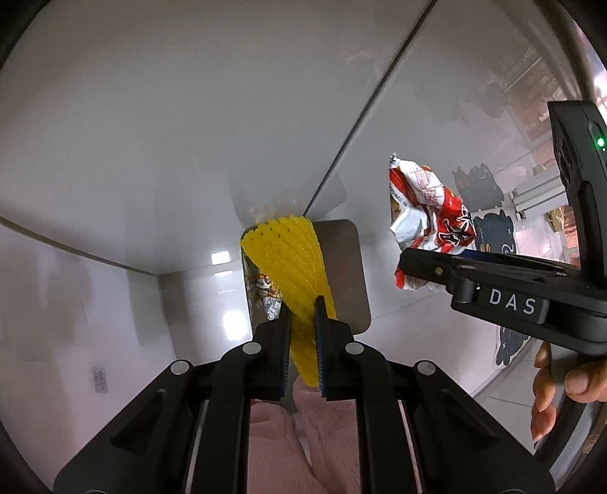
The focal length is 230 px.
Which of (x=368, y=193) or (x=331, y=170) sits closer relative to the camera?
(x=331, y=170)

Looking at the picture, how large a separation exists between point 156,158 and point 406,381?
196 millimetres

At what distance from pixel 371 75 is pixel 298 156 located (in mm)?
101

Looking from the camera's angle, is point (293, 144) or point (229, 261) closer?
point (293, 144)

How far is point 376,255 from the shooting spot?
2.530ft

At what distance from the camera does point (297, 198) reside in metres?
0.299

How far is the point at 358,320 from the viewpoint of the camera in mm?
380

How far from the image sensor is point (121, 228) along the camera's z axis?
0.756 feet

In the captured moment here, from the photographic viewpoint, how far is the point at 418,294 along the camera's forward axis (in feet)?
2.560

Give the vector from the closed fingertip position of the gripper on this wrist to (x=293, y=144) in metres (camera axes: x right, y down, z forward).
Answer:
(-0.009, -0.116, 0.047)

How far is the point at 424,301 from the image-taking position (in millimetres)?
784

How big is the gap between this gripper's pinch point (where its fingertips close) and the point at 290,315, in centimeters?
2.8

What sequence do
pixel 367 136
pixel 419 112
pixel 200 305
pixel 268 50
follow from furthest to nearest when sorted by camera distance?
pixel 200 305 → pixel 367 136 → pixel 419 112 → pixel 268 50

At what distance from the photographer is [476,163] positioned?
273 millimetres

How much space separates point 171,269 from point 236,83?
23.04 inches

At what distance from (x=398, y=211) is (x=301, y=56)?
0.113m

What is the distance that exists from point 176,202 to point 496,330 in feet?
4.652

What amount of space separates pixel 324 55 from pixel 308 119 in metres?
0.057

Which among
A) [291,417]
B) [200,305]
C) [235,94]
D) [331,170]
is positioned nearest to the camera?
[235,94]

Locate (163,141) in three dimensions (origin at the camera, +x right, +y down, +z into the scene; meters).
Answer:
(-0.095, -0.070, 0.127)

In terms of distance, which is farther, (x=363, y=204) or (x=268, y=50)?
(x=363, y=204)

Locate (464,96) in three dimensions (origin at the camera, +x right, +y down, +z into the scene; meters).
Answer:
(0.132, -0.121, 0.128)

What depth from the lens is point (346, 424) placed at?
0.365 m

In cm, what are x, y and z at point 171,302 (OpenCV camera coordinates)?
(-39.6, 17.2, 60.5)

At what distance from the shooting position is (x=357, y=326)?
37.7 cm

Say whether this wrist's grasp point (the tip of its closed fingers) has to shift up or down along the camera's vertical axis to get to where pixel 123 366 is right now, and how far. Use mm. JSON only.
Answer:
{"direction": "down", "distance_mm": 186}

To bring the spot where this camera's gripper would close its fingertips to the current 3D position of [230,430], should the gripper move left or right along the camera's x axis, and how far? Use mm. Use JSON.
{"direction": "left", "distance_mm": 17}
